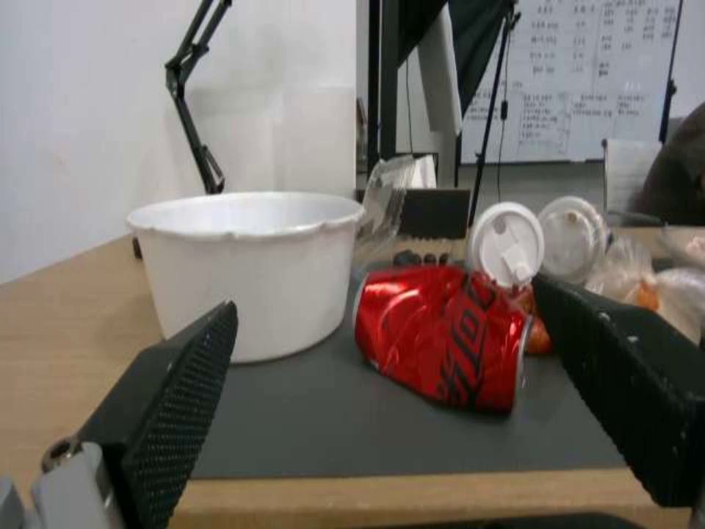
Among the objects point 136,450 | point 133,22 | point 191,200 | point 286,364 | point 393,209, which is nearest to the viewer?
point 136,450

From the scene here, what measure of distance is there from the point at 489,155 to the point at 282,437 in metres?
2.562

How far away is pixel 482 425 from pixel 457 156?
240.9 cm

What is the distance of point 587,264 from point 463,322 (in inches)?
10.55

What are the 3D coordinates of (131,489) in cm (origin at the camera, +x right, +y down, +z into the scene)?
(-4.2, 3.1, 6.7)

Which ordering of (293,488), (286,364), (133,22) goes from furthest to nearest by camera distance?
(133,22)
(286,364)
(293,488)

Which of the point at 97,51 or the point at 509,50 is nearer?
the point at 97,51

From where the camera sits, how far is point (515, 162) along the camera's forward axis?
2504mm

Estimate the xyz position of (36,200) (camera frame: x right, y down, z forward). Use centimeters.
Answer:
(-69.9, -11.8, 78.5)

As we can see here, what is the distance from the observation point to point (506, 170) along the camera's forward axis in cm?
276.2

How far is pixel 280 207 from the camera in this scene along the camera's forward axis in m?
0.460

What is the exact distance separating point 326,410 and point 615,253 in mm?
238

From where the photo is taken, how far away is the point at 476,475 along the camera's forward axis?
207 mm

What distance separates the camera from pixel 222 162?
77.5 centimetres

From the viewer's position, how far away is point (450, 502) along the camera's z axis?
0.192 meters

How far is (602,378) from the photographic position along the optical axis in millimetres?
88

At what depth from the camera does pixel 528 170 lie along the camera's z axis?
277.1 cm

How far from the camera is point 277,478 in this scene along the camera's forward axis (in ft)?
0.687

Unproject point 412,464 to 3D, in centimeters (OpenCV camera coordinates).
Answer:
(3.7, 8.8, 21.5)

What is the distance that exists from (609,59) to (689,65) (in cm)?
57.9

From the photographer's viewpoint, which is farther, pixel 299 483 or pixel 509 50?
pixel 509 50

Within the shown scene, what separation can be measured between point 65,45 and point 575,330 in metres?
0.965

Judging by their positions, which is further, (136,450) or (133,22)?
(133,22)
